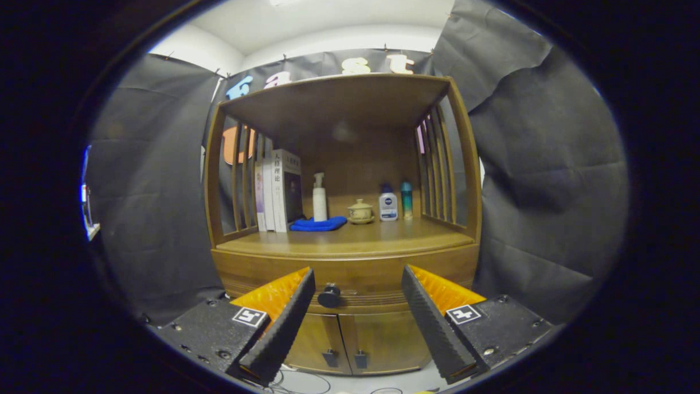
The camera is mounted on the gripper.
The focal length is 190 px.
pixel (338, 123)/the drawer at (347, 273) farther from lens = Pixel (338, 123)
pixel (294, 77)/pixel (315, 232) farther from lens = Pixel (294, 77)
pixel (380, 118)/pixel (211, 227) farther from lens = Pixel (380, 118)
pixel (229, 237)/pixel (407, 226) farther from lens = Pixel (407, 226)
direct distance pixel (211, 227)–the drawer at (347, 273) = 30 cm
